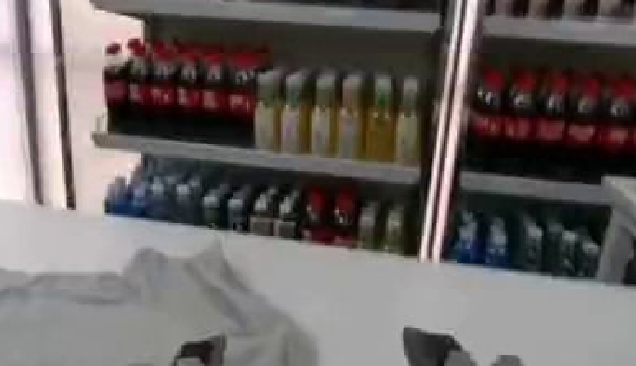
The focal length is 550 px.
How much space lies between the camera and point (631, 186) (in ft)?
3.52

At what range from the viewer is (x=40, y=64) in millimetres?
2154

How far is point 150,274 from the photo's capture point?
55.1 cm

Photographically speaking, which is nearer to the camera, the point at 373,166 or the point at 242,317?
the point at 242,317

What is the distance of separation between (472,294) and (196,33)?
1.39 metres

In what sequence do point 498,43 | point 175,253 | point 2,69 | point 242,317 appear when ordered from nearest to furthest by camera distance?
point 242,317 → point 175,253 → point 498,43 → point 2,69

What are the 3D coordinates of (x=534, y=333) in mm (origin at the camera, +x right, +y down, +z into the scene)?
(199, 138, 491)

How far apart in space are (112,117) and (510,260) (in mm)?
1132

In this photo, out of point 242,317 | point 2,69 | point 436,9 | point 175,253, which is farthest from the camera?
point 2,69

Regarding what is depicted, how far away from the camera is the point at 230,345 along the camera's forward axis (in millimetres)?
440

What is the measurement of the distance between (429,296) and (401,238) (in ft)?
2.84

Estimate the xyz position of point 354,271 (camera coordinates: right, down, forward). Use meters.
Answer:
(0.040, 0.098, 0.595)

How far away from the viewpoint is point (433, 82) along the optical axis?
4.402 ft

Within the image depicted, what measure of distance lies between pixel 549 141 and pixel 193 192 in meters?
0.92

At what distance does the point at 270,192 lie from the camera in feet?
5.15

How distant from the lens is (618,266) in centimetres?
113.3

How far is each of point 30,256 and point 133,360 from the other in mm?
241

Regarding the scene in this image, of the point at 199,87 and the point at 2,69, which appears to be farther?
the point at 2,69

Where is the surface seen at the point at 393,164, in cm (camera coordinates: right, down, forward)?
(18.6, -4.2, 136.4)

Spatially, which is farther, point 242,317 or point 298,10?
point 298,10

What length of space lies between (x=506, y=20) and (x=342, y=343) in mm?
1007

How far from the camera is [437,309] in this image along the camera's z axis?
523 mm

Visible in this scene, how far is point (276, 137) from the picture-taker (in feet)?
4.64
